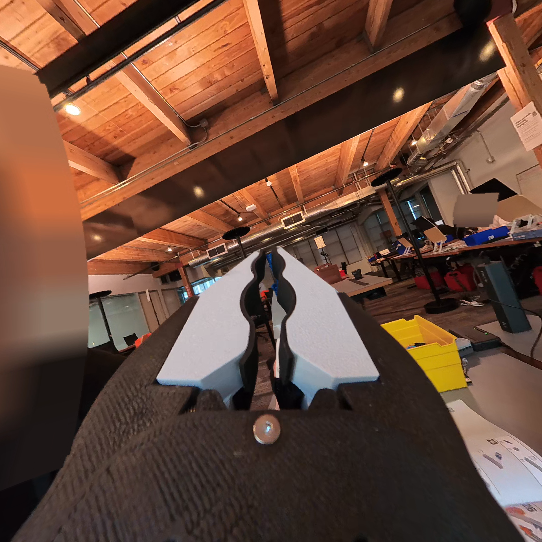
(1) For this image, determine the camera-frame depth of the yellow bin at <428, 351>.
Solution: 1.5 feet
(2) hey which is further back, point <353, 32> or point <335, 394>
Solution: point <353, 32>
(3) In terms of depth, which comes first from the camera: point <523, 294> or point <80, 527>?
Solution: point <80, 527>
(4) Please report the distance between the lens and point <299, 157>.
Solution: 9.6 feet
